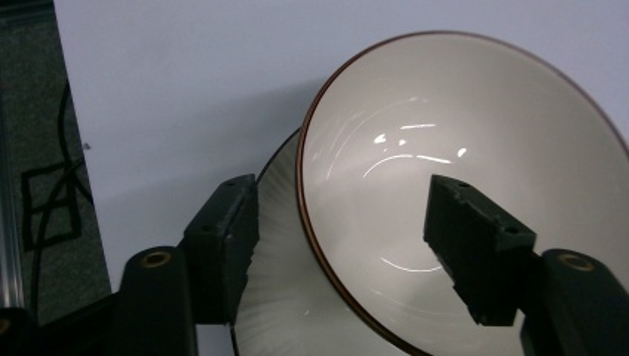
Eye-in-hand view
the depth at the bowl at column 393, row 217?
6.6 inches
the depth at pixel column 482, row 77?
4.9 inches
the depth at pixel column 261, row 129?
7.0 inches
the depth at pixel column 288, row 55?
7.7 inches
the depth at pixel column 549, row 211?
5.0 inches
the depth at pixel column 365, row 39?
8.2 inches
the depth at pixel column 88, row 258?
29.1 inches
